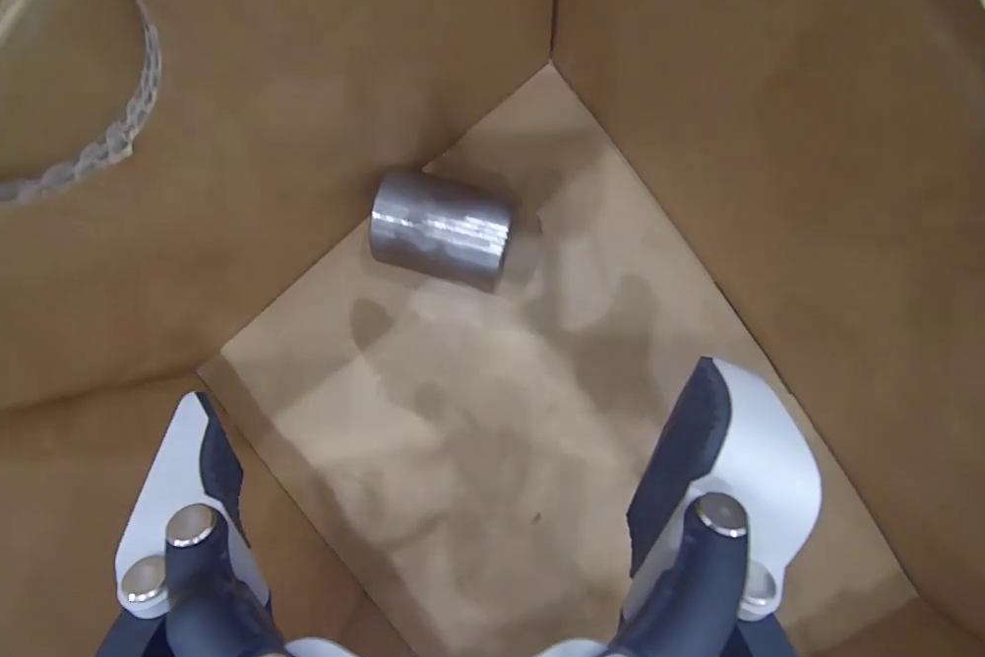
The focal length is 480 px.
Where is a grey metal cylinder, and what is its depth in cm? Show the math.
Pixel: (430, 224)
Endpoints: (372, 209), (507, 245)
Apparent size = √((507 − 372)² + (245 − 209)²) = 140 px
Real size ≈ 5.5 cm
Depth = focal length × real size ÷ apparent size = 480 × 5.5 ÷ 140 = 18.9 cm
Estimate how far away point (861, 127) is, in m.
0.080
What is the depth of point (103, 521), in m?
0.154
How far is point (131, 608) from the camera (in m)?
0.073
